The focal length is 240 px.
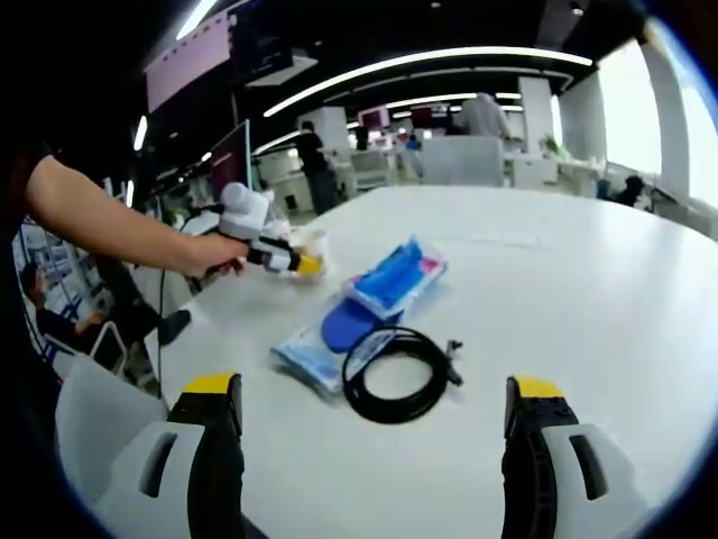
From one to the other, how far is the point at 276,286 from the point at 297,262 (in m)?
0.12

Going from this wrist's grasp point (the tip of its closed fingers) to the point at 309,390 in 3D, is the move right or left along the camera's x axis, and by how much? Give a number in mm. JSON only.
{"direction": "left", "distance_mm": 77}

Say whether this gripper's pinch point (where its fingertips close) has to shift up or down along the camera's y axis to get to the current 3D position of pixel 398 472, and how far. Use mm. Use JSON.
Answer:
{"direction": "down", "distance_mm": 106}

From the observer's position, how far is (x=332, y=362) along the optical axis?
25.3 cm

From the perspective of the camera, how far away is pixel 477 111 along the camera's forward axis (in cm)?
192.1

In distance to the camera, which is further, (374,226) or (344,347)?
(374,226)

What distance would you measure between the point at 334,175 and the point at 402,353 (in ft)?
12.43

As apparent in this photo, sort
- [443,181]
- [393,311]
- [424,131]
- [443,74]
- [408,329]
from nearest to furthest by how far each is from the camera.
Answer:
[408,329]
[393,311]
[443,181]
[424,131]
[443,74]

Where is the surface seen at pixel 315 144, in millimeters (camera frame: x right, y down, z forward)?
(-829, -1984, 3217)

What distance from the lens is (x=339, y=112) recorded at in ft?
15.51

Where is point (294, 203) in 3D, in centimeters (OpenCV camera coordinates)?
(-157.3, -145.3, 466.3)

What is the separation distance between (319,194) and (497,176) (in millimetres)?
3064

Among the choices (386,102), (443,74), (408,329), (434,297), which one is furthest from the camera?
(386,102)

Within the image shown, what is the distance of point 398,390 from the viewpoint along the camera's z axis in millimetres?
216

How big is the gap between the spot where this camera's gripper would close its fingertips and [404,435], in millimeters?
99

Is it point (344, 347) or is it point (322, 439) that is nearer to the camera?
point (322, 439)

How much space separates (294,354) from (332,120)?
5.78 meters

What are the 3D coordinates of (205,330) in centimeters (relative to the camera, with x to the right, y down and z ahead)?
(-30.1, 10.5, 35.3)

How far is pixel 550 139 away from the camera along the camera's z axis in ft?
7.20

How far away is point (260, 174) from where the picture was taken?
15.202 feet

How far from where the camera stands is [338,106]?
4.76 m

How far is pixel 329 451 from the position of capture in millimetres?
166

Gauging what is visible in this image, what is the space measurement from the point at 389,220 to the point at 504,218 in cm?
32.3

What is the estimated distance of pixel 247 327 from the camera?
34.6 cm

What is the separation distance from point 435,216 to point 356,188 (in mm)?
2691

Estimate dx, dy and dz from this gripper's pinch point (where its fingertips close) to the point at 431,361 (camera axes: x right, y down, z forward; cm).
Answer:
(5.4, 3.8, 10.7)

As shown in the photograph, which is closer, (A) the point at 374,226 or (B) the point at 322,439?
(B) the point at 322,439
